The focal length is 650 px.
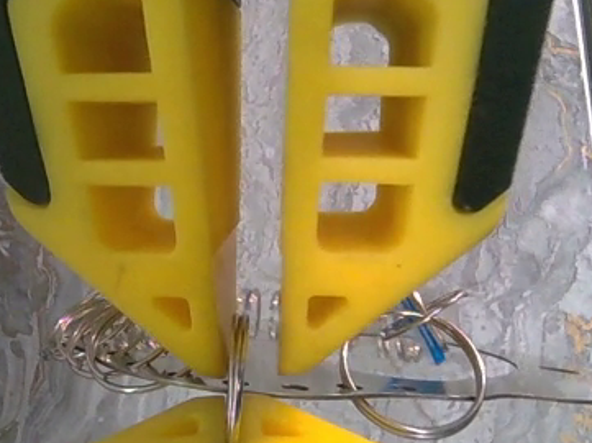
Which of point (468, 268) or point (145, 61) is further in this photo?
point (468, 268)

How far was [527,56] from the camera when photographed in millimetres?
67

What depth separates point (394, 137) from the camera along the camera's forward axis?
0.075 metres

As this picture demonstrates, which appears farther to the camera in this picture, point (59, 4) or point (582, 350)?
point (582, 350)

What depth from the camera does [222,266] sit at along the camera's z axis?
0.085 meters

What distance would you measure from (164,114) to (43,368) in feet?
0.904

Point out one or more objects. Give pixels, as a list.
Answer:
- thin metal ring [233, 376]
- thin metal chain [104, 348]

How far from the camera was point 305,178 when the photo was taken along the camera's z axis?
7.3cm

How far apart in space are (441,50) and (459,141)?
0.034 feet

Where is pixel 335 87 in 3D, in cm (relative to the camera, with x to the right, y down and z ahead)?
(0.4, -1.4, 6.8)

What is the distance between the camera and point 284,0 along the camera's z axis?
1.013 feet

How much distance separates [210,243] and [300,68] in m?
0.025

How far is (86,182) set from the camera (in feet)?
0.245

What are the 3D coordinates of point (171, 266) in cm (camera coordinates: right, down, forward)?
(-1.6, 0.6, 8.0)

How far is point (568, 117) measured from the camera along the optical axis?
285 mm

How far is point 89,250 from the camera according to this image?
7.9 cm

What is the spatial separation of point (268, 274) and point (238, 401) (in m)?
0.213
